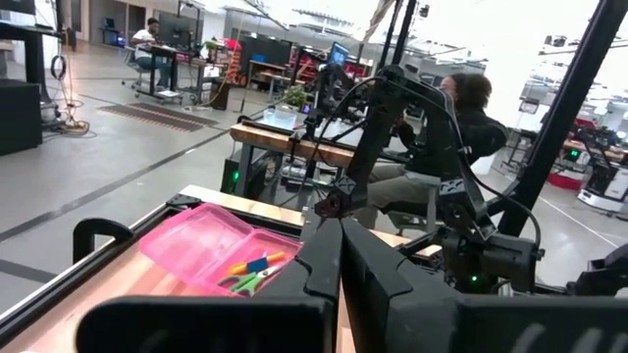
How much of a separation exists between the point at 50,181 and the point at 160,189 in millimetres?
780

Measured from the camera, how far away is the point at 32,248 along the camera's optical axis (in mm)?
1739

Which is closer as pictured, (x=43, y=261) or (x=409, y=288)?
(x=409, y=288)

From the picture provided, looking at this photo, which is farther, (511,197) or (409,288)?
(511,197)

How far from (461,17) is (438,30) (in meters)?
0.35

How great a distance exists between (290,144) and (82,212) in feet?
5.21

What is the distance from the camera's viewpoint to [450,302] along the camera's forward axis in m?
0.04

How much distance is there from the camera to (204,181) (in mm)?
3036

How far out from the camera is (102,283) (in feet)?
1.61

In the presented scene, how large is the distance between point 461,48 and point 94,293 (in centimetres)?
530.0

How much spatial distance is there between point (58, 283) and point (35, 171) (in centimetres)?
281.1

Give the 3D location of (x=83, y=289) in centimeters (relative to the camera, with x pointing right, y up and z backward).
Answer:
(-35.0, -16.7, -47.3)

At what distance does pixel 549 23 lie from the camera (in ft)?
14.12

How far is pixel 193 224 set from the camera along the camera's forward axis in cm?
67.2

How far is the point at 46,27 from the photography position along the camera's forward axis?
3411 millimetres

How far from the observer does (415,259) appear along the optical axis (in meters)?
0.74

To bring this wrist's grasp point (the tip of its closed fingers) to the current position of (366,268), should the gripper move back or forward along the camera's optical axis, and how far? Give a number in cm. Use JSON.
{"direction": "back", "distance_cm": 3.8}

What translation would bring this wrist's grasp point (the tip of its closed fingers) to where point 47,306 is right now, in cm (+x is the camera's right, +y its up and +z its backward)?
(-37.7, -15.6, -32.0)

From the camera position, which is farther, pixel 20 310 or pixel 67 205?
pixel 67 205

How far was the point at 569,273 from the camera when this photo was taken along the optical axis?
2.76 metres

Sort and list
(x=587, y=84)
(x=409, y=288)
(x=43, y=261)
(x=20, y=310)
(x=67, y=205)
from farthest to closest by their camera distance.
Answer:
(x=67, y=205), (x=43, y=261), (x=587, y=84), (x=20, y=310), (x=409, y=288)

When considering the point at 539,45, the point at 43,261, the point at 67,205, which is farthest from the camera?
the point at 539,45

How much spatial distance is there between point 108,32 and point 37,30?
8.872 ft

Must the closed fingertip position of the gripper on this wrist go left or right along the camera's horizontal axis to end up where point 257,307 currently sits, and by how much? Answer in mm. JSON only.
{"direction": "left", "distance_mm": 16}

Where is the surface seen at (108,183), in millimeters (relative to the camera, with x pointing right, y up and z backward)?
(-1712, -41, -2599)

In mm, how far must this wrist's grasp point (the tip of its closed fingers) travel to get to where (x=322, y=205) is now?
580

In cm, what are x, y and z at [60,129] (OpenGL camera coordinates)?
(-280.6, 53.8, -344.8)
